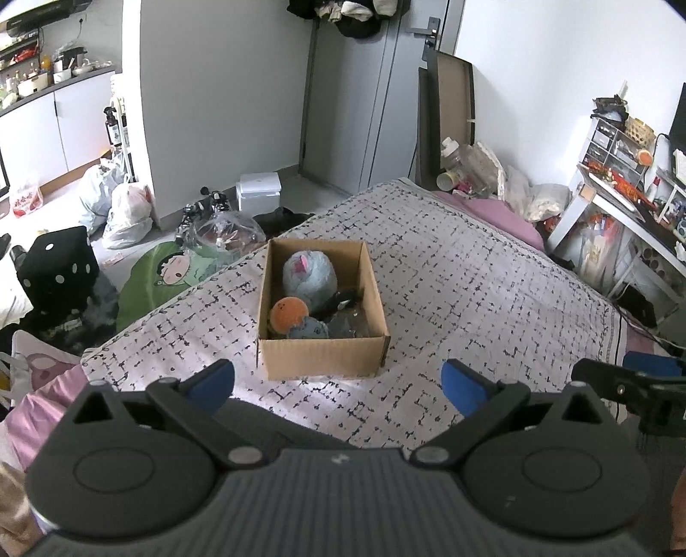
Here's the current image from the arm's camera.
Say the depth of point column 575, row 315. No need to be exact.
roughly 56 centimeters
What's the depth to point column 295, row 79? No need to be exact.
roughly 142 centimeters
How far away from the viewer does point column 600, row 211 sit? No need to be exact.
roughly 84 centimeters
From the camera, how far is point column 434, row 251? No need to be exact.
roughly 67 centimeters
